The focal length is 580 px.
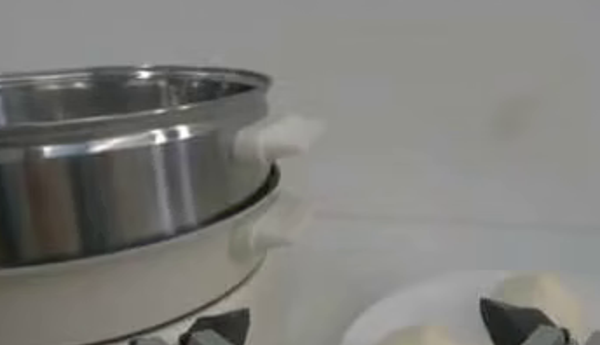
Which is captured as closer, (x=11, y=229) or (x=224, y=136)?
(x=11, y=229)

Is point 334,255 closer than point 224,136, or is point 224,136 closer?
point 224,136

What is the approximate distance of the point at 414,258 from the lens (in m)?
0.62

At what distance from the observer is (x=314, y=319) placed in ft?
1.69

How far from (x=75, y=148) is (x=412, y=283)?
1.210 ft

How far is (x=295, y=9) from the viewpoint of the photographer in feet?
2.39

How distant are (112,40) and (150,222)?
542 millimetres

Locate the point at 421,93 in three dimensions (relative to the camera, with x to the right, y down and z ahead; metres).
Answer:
(0.152, -0.098, 0.708)

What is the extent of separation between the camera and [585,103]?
65.3cm

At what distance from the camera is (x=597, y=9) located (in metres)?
0.62

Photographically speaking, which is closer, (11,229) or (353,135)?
(11,229)

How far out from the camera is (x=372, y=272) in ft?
1.95

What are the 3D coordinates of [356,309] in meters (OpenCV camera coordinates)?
(0.053, 0.126, 0.526)

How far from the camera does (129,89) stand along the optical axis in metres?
0.56

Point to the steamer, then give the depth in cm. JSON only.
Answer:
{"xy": [58, 253], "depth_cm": 30.5}

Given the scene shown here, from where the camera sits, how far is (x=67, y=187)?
30.2 cm

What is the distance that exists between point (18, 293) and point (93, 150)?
8.4 centimetres

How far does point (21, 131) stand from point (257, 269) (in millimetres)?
174
